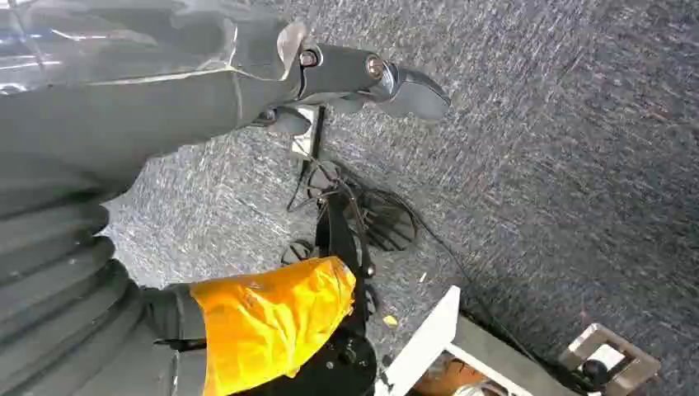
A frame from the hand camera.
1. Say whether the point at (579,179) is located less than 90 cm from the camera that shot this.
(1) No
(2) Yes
2
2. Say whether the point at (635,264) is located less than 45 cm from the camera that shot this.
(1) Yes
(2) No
2
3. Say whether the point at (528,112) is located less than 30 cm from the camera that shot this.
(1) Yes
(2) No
2
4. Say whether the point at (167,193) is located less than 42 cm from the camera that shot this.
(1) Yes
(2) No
2
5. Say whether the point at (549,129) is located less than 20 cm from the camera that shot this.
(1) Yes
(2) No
2
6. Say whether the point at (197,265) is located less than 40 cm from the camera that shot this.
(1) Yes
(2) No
2
